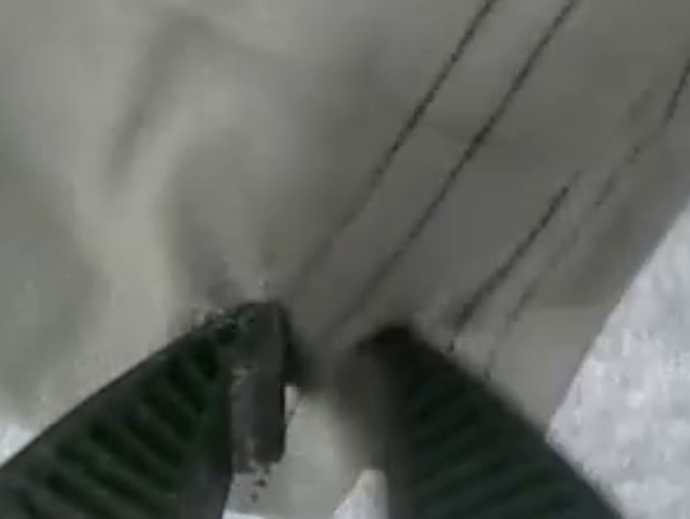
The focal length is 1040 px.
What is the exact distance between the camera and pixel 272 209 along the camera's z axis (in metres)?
0.14

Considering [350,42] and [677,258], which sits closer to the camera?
[350,42]

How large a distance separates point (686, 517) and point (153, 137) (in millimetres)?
105

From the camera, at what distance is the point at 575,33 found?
0.406 feet

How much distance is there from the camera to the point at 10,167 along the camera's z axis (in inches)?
5.33

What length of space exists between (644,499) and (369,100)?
0.274ft

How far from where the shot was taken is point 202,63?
12.8 centimetres

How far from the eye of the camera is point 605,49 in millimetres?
125

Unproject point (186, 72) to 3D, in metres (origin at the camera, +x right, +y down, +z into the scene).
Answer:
(-0.020, -0.023, 0.128)

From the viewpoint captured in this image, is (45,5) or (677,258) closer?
(45,5)

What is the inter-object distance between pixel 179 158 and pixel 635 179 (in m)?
0.06

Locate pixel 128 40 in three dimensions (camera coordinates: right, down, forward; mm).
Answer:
(-27, -27, 127)

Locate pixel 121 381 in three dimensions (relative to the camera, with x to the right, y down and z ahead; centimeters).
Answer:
(-2.4, 1.3, 11.7)

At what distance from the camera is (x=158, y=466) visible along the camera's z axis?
10.4 centimetres

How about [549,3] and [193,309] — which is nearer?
[549,3]

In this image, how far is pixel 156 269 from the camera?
0.14 metres

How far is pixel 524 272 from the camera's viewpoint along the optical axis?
0.14 metres

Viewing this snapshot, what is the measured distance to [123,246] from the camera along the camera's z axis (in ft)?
0.46

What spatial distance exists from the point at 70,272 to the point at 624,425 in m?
0.09
